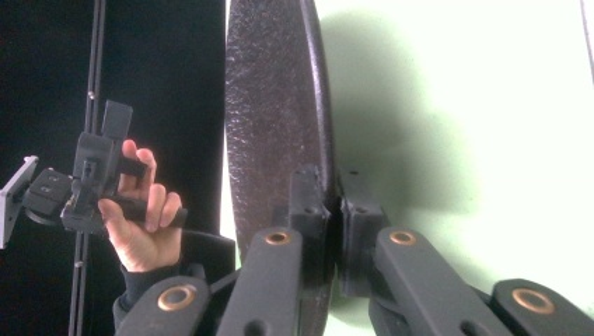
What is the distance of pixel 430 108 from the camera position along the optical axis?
110 mm

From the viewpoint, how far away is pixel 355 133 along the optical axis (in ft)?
0.51

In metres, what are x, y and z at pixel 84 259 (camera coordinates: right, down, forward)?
(-0.755, 0.328, 1.077)

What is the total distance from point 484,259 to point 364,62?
0.10 m

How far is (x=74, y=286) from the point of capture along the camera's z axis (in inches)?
42.30

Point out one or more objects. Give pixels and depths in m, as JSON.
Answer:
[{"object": "plate", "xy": [272, 133], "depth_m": 0.187}]

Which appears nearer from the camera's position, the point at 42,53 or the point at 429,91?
the point at 429,91

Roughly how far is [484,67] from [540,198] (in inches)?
1.61

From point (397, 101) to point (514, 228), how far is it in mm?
66

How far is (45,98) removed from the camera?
117.1 cm

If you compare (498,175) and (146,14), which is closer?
(498,175)

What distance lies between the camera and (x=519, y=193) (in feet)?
0.27

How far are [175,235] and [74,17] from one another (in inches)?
49.01

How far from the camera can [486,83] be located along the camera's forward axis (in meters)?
0.09

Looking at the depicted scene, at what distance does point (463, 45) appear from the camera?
9.8 centimetres

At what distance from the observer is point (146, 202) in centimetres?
33.2

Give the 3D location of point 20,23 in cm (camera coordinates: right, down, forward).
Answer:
(-101.1, -53.1, 111.1)

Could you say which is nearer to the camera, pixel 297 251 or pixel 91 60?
pixel 297 251
